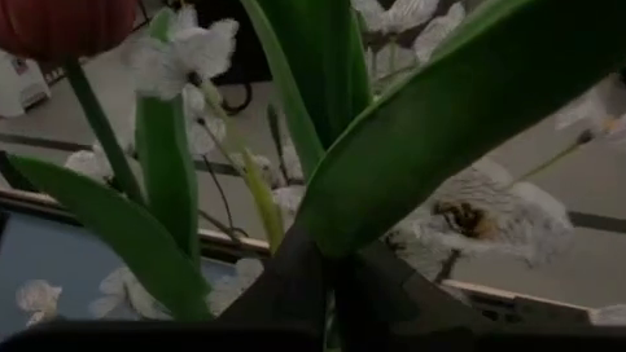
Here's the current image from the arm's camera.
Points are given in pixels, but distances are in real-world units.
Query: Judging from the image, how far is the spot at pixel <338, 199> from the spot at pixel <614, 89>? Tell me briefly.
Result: Roughly 2.67 metres in a straight line.
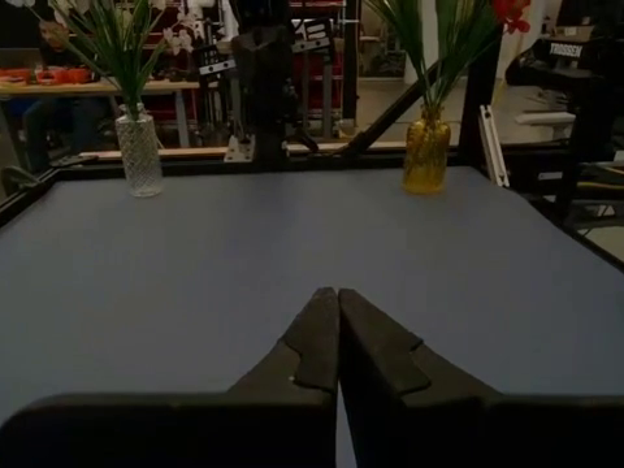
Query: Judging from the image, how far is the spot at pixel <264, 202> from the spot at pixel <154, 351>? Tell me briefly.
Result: Roughly 0.32 metres in a straight line.
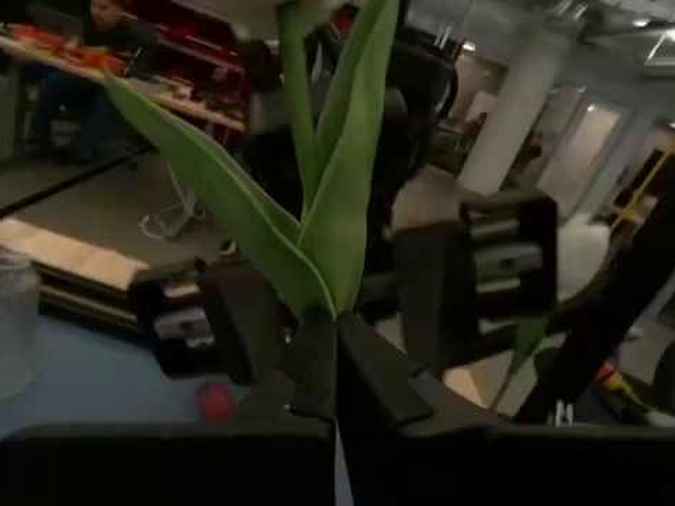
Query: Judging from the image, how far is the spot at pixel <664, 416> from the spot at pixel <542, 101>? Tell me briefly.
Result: Roughly 4.29 metres in a straight line.
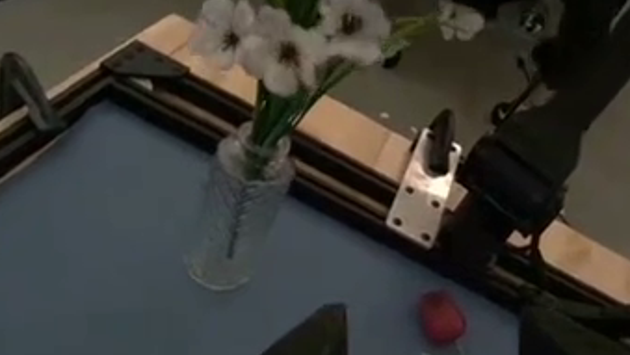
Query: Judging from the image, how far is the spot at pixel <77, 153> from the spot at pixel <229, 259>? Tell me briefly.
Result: Roughly 0.17 metres in a straight line.
